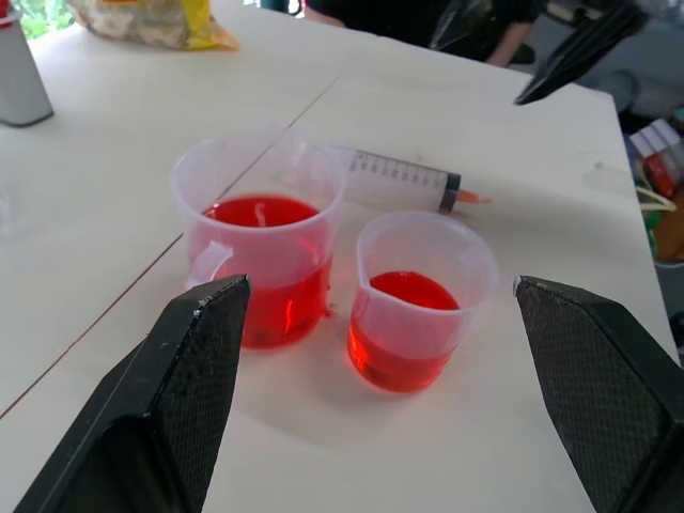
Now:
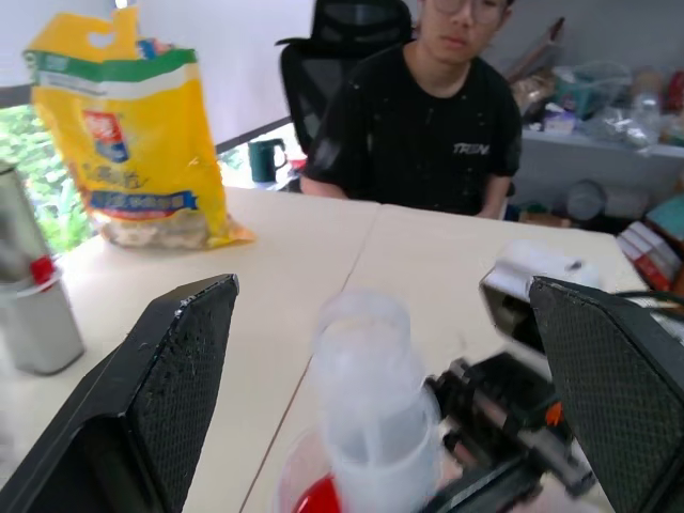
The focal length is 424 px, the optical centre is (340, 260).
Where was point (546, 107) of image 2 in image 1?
out of view
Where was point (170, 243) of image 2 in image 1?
[148, 36]
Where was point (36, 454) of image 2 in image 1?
on the gripper
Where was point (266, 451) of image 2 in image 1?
hidden
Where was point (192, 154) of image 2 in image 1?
out of view
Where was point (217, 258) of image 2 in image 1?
[197, 61]
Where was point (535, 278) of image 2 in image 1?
on the gripper
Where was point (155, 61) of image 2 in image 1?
out of view
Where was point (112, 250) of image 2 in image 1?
[90, 38]
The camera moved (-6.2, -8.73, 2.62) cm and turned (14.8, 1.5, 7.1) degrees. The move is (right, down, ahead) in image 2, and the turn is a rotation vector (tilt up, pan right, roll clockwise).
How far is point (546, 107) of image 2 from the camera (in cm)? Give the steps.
Same point in image 1: out of view, so can't triangulate
Depth ≈ 141.6 cm
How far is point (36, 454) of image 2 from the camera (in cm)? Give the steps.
Same point in image 1: it moves with the camera, so can't triangulate
Depth ≈ 5.3 cm
